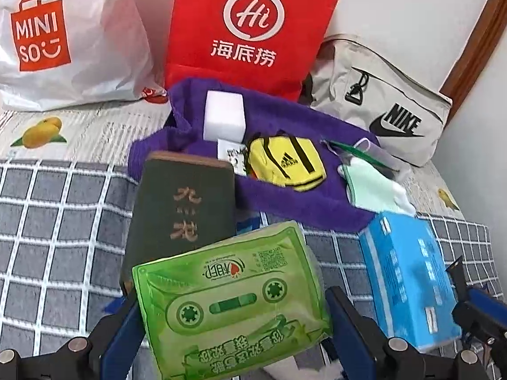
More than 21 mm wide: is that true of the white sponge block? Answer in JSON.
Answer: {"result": true}
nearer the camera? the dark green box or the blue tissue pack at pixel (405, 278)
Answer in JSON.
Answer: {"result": "dark green box"}
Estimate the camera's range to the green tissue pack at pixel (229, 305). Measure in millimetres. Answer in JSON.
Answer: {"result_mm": 96}
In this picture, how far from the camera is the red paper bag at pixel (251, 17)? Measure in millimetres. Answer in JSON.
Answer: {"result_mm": 304}
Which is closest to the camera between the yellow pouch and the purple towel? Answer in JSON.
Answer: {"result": "purple towel"}
